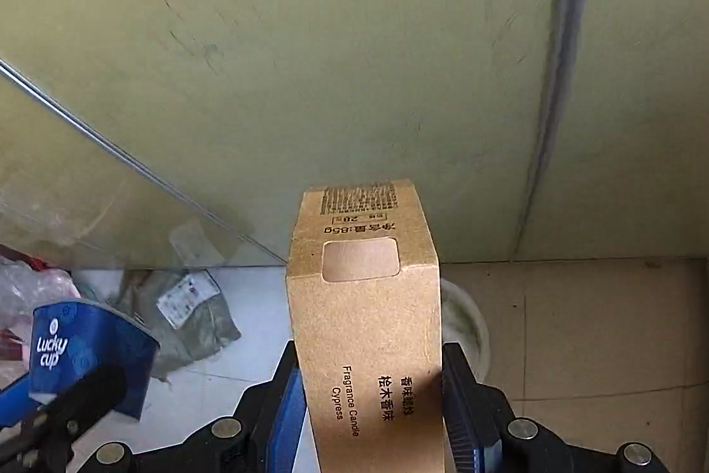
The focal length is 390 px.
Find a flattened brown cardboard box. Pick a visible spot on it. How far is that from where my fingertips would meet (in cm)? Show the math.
Where the fingertips would meet: at (371, 366), depth ~ 12.9 cm
Flattened brown cardboard box: at (371, 340), depth ~ 9.9 cm
Forward = object depth - fingertip depth = 9.9 - 12.9 = -3.0 cm
Right of the fingertips ~ 0.0 cm
Down from the fingertips ~ -1.5 cm
Distance = sqrt(forward**2 + right**2 + down**2) = sqrt((-3.0)**2 + 0.0**2 + (-1.5)**2) = 3.4 cm
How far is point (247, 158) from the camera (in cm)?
26.2
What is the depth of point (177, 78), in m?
0.176
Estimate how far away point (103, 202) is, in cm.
35.1
